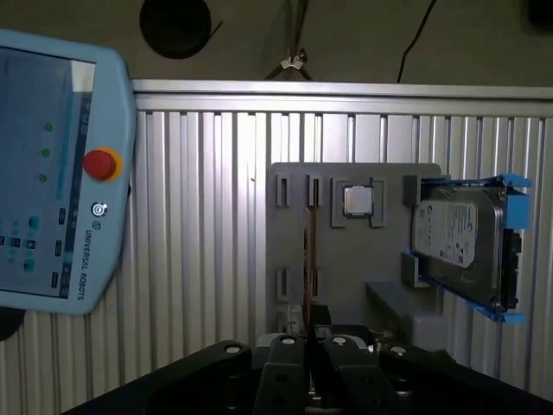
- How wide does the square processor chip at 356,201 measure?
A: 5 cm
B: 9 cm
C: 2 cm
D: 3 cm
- D
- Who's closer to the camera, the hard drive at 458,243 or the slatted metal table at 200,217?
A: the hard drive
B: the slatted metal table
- A
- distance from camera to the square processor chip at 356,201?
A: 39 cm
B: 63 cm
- A
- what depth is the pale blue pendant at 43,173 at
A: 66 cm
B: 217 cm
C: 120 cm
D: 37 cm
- D
